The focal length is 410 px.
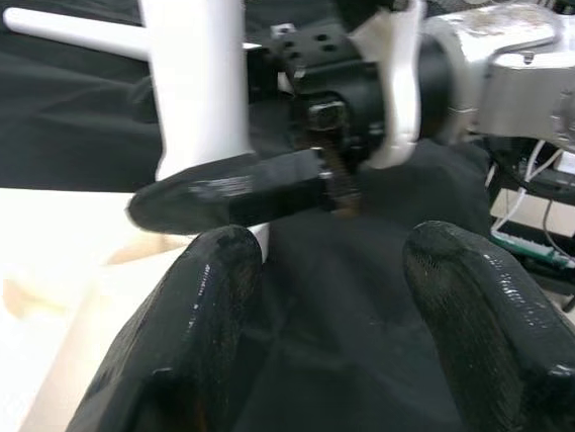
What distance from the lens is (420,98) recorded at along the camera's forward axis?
0.572 feet

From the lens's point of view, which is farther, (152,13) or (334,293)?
(334,293)

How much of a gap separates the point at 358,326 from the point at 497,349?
14.6cm

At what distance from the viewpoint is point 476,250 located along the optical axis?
0.074 metres

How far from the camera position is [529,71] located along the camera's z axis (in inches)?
6.73

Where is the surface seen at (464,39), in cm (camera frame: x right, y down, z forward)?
(7.6, -7.6, 17.4)

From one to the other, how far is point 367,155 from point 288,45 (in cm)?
5.8

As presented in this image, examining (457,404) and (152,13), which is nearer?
(457,404)

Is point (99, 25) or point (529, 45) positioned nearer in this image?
point (529, 45)

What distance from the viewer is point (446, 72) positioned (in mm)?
176

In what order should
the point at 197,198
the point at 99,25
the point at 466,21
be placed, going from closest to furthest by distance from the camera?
the point at 197,198 → the point at 466,21 → the point at 99,25

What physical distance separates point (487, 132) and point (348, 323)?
0.376ft

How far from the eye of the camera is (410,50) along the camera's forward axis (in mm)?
155

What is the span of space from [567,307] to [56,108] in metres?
1.023

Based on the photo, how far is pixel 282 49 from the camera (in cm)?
17.3

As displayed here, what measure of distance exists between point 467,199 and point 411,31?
149 mm

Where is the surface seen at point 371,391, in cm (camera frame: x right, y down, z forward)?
(3.7, 7.7, 18.1)

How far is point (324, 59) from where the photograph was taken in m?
0.163

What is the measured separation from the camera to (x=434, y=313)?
0.088 meters

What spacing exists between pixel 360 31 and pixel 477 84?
0.197 feet

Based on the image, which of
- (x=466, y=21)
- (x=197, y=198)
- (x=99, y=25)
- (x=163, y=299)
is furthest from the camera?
(x=99, y=25)

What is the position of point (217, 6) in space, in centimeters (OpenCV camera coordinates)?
(-2.4, -7.2, 14.0)

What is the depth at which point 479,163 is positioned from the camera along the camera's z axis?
303mm
